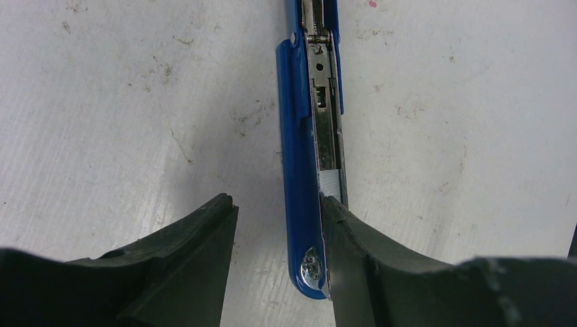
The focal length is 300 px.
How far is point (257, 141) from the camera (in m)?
0.172
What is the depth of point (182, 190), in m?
0.163
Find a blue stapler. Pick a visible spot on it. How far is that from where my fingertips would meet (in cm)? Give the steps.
Where the fingertips would meet: at (276, 200), depth ≈ 14.9 cm
Blue stapler: at (307, 52), depth ≈ 15.2 cm
Ahead = object depth - fingertip depth = 15.2 - 14.9 = 0.3 cm
Right of the fingertips ≈ 1.6 cm
Down from the fingertips ≈ -7.6 cm
Straight-line distance = √(ahead² + right² + down²) = √(0.3² + 1.6² + (-7.6)²) = 7.8 cm
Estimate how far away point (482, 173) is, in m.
0.208
